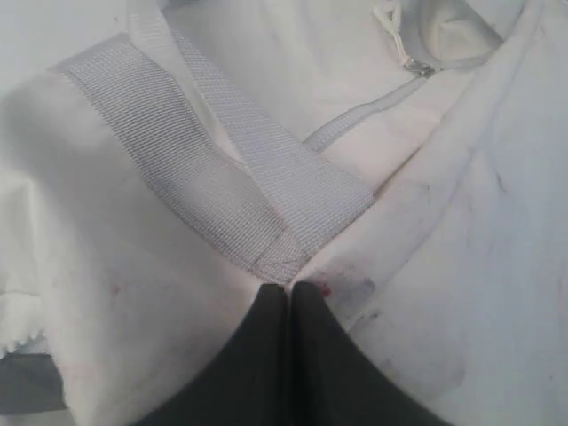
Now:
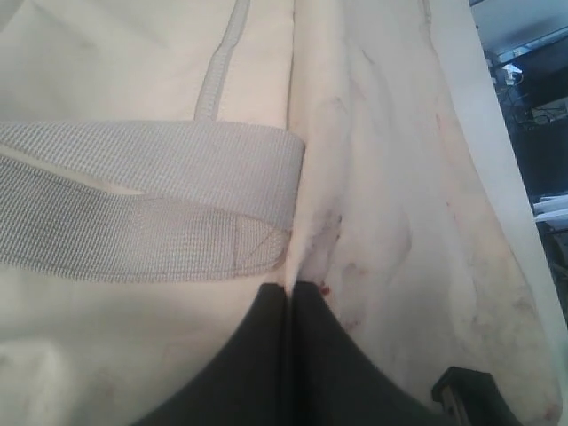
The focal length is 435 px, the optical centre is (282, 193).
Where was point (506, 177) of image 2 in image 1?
out of view
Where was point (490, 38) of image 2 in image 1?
out of view
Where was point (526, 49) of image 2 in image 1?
out of view
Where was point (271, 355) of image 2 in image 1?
on the gripper
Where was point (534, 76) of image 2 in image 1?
out of view
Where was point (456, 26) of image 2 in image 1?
out of view
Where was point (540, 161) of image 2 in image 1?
out of view
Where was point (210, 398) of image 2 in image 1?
on the gripper
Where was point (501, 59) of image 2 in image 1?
out of view
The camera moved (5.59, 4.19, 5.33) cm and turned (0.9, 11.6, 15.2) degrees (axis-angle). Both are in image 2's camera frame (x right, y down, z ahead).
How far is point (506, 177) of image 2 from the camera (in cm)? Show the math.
In image 1: out of view, so can't triangulate
Depth by eye ≈ 62.1 cm
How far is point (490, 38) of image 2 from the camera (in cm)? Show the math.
In image 1: out of view, so can't triangulate
Depth by eye ≈ 230.6 cm
